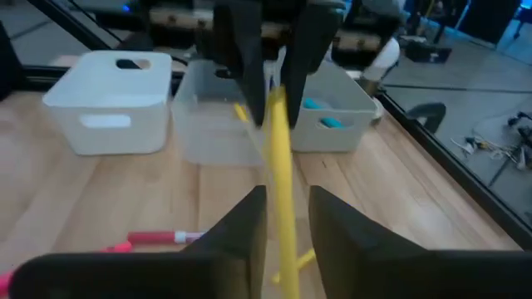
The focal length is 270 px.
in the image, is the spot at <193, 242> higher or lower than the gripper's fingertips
In the image, the spot at <193, 242> appears lower than the gripper's fingertips.

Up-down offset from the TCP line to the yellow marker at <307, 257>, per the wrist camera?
Shift 14.5cm down to line up.

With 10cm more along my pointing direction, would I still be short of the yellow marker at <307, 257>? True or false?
true

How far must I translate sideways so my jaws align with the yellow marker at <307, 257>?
3.5cm to the right.

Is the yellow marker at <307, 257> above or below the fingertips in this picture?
The yellow marker at <307, 257> appears below the fingertips in the picture.

